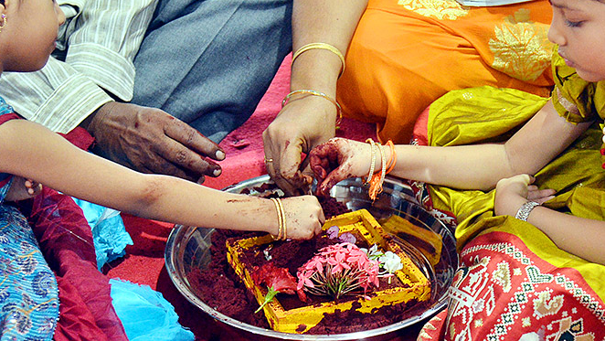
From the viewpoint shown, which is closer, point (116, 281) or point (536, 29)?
point (116, 281)

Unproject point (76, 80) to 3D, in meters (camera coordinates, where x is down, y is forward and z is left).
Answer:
(-0.24, 2.46, 0.61)

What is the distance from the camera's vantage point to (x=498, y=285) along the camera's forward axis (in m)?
1.87

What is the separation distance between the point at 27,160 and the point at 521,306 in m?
1.06

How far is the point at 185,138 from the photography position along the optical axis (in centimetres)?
237

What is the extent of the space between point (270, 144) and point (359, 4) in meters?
0.67

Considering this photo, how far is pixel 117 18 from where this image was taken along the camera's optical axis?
264 centimetres

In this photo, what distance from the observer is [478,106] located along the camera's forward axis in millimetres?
2475

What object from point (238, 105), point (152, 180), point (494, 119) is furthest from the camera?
point (238, 105)

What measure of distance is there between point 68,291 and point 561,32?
115 centimetres

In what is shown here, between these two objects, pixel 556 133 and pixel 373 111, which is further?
pixel 373 111

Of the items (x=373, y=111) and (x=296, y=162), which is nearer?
(x=296, y=162)

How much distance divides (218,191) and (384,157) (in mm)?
432

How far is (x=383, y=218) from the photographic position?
2.42 m

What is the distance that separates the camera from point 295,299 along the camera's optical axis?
6.88 feet

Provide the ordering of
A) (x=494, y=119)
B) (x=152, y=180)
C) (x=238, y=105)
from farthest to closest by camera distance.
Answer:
(x=238, y=105), (x=494, y=119), (x=152, y=180)

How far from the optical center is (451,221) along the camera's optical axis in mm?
2314

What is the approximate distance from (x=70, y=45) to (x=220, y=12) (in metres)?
0.49

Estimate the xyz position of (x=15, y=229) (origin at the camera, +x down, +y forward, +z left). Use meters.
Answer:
(0.13, 2.03, 0.64)

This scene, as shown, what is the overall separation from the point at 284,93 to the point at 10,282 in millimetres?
1658

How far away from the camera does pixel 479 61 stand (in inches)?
105

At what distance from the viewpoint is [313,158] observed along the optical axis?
2139 mm

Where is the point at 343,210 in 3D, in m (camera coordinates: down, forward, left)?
(0.11, 2.38, -0.11)
